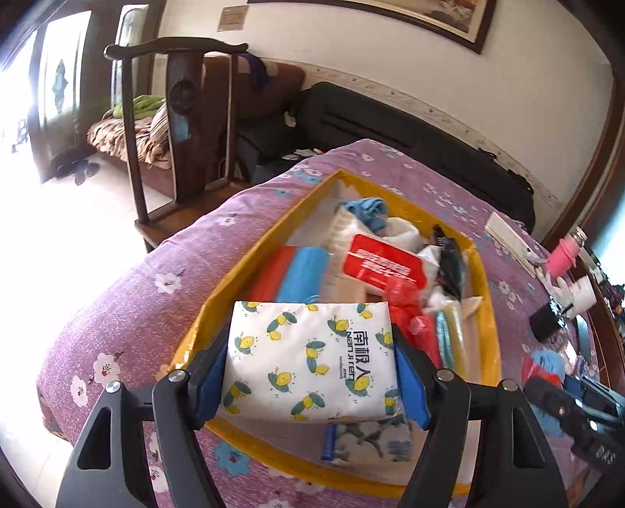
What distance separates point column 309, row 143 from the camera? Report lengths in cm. 145.4 centimetres.
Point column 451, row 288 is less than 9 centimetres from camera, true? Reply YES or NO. NO.
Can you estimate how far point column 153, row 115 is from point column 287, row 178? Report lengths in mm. 1882 millimetres.
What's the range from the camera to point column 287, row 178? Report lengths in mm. 339 millimetres.
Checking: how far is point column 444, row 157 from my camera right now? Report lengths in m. 1.262 metres.
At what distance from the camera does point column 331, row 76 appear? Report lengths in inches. 55.1 inches.
